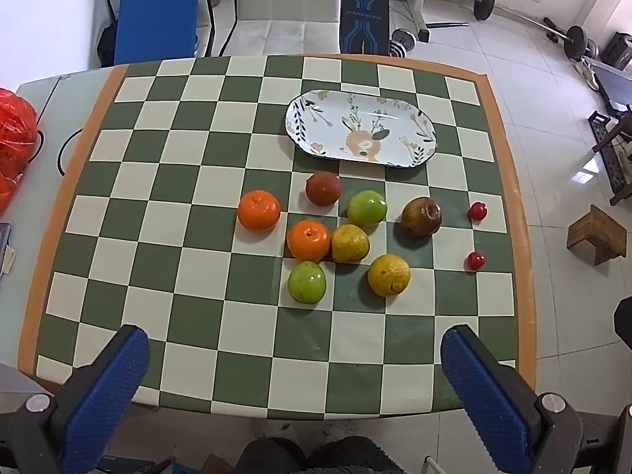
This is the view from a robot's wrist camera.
Operator: Suppose a toss meant for the dark red fruit near x=323, y=188 hit the brown pomegranate instead. Did it go wide to the right or left of the target, as seen by the camera?
Robot: right
Operator: Which would take fewer copies to span the length of a table: the empty oval floral plate near x=361, y=127 or the brown pomegranate?
Robot: the empty oval floral plate
Operator: Which way would a fan aimed from the brown pomegranate at the dark red fruit near x=323, y=188 push the air, left or right as seen by the camera?
Robot: left
Operator: Comparing the empty oval floral plate near x=361, y=127 with the brown pomegranate, is it an error to call the empty oval floral plate near x=361, y=127 the larger one?
Robot: no
